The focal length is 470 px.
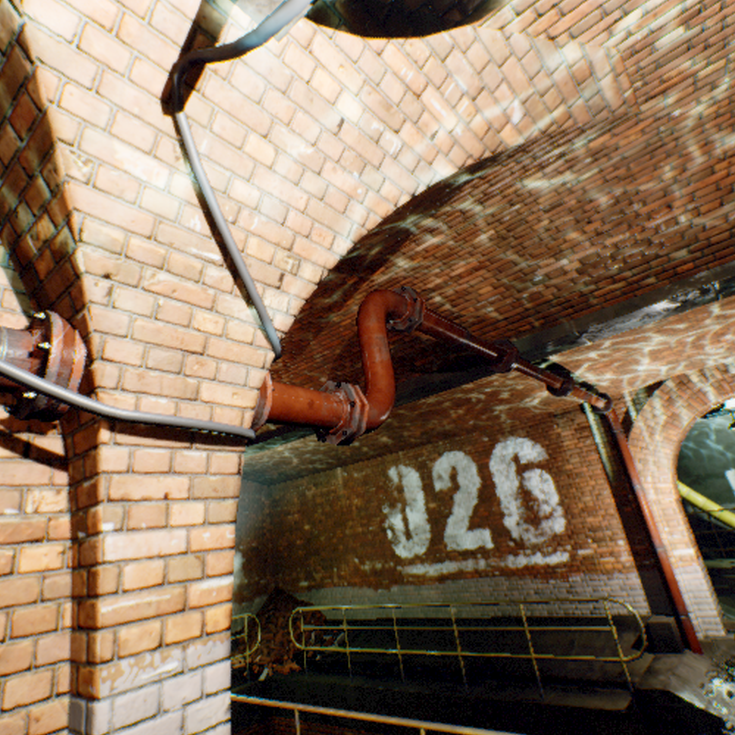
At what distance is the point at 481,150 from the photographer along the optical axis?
8.78 feet

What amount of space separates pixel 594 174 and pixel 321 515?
11.8m

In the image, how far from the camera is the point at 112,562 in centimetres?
149

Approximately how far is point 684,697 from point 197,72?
8299 mm

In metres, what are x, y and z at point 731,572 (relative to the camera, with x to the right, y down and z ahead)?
(8.64, 4.86, 11.96)

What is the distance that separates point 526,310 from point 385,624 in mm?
9335

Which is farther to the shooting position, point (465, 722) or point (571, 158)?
point (465, 722)

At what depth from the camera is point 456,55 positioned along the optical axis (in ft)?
7.19

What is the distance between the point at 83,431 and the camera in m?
1.62

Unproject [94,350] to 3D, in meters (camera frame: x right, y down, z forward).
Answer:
(-0.93, -0.06, 1.55)

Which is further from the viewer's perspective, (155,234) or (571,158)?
(571,158)

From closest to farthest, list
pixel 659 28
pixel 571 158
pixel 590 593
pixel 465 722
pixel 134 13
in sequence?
pixel 134 13 → pixel 659 28 → pixel 571 158 → pixel 465 722 → pixel 590 593

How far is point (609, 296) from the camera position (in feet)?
16.2

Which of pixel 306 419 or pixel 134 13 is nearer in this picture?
pixel 134 13

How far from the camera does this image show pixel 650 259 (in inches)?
176

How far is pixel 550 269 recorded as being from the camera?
4.56 m

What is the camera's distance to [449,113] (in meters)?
2.39

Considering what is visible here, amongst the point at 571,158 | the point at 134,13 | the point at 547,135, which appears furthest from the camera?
the point at 571,158

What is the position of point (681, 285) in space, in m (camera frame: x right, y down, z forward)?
(3.02, -0.80, 4.71)

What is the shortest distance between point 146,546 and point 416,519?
1062 centimetres

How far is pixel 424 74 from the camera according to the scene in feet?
7.12

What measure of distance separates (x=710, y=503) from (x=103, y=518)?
61.3 ft

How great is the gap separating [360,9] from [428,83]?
50 centimetres
